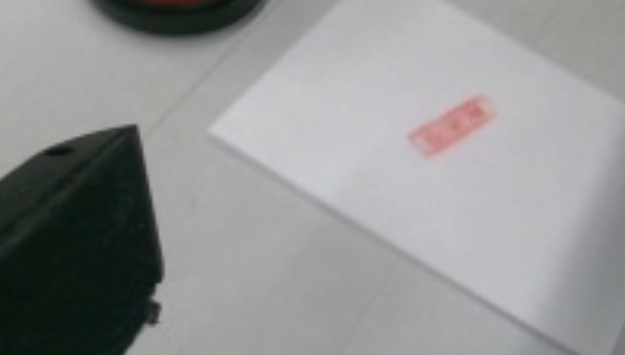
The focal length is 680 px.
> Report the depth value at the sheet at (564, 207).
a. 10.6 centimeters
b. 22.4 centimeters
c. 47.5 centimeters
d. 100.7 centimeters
b. 22.4 centimeters
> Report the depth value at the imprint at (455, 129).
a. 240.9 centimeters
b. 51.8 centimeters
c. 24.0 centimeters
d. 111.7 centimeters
c. 24.0 centimeters
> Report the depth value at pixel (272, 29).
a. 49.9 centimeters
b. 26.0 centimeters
b. 26.0 centimeters
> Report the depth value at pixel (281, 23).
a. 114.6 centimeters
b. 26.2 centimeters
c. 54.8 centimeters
b. 26.2 centimeters
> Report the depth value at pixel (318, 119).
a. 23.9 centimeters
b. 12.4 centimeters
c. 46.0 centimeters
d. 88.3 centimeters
a. 23.9 centimeters
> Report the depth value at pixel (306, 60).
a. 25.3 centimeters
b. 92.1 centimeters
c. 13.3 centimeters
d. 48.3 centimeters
a. 25.3 centimeters
